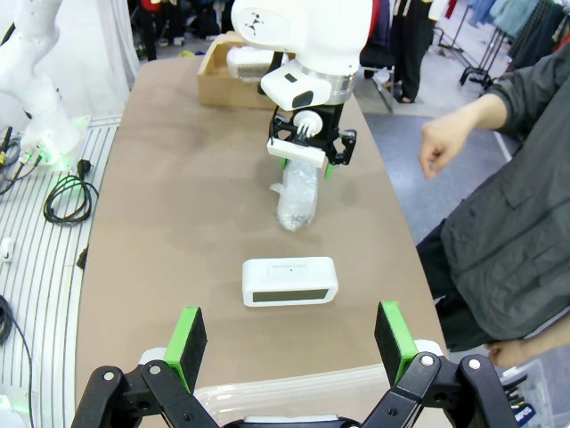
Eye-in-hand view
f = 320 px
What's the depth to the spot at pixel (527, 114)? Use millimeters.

The camera is 501mm from the spot at pixel (527, 114).

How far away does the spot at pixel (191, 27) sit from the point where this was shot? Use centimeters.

266.9cm.

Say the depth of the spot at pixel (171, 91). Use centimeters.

It's about 76.7cm away.

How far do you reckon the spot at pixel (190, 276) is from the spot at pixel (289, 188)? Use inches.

Looks like 8.5in.

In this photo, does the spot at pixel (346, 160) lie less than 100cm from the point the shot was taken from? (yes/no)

yes

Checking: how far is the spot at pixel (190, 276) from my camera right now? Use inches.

Its depth is about 19.9in.

